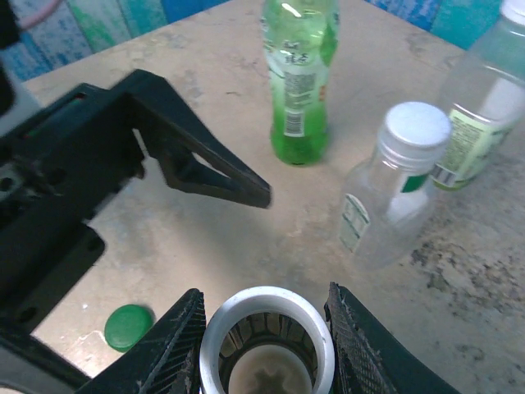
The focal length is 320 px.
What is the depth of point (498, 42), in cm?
21.9
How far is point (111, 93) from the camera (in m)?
0.15
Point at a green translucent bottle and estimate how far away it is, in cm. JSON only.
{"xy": [299, 28], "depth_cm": 25.0}
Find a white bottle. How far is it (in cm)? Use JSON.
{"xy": [389, 192], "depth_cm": 22.2}
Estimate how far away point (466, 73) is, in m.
0.24
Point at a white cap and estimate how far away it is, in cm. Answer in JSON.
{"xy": [416, 130], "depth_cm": 18.7}
